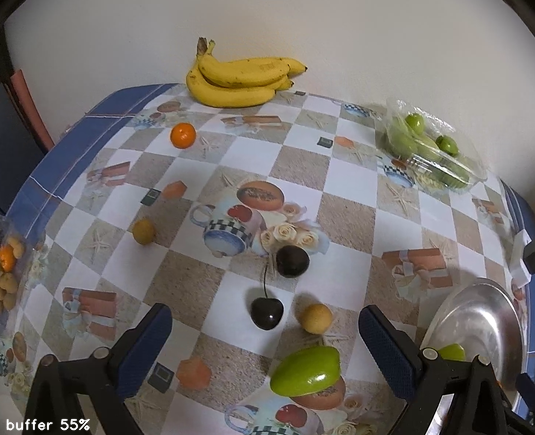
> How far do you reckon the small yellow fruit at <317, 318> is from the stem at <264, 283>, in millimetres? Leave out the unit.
56
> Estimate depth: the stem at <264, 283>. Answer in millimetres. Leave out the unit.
190
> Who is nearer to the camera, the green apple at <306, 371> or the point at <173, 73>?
green apple at <306, 371>
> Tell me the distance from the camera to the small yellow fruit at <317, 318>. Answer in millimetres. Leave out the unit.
160
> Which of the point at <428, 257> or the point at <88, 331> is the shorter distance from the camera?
point at <88, 331>
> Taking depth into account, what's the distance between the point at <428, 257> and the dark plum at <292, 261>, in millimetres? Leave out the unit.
166
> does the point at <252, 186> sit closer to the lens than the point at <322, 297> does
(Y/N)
N
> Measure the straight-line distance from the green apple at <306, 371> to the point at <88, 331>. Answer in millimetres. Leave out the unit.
217
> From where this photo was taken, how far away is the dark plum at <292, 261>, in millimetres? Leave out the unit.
185
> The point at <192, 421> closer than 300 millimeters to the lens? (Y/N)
Y
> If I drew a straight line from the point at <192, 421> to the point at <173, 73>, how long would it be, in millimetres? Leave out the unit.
635
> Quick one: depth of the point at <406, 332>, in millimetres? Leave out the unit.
165
